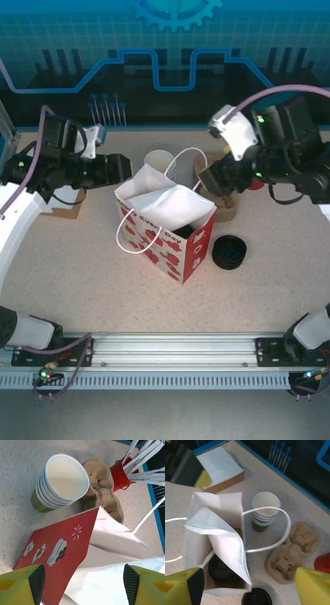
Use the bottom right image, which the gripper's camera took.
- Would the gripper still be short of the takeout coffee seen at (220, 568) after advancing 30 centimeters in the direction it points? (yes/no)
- no
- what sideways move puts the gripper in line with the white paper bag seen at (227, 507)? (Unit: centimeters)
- Something like 5.3 centimeters left.
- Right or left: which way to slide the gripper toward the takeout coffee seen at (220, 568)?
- Should be left.
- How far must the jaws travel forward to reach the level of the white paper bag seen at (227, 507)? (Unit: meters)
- 0.271 meters more.
